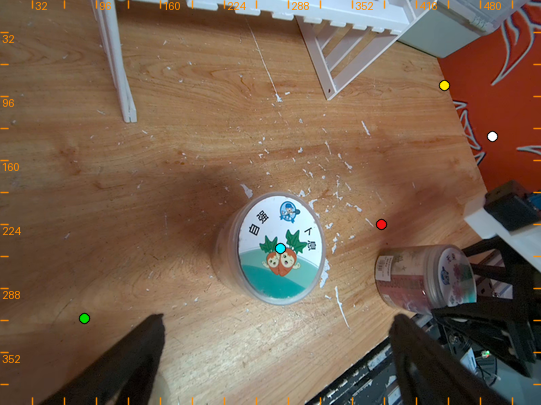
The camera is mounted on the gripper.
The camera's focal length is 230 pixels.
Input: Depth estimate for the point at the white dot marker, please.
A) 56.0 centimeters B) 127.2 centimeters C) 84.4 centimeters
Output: A) 56.0 centimeters
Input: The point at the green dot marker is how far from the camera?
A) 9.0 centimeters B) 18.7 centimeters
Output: B) 18.7 centimeters
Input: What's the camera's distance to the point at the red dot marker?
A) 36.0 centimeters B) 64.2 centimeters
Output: A) 36.0 centimeters
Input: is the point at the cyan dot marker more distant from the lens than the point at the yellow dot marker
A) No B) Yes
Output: A) No
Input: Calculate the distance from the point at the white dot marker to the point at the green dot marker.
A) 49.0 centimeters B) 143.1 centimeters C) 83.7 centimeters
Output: C) 83.7 centimeters
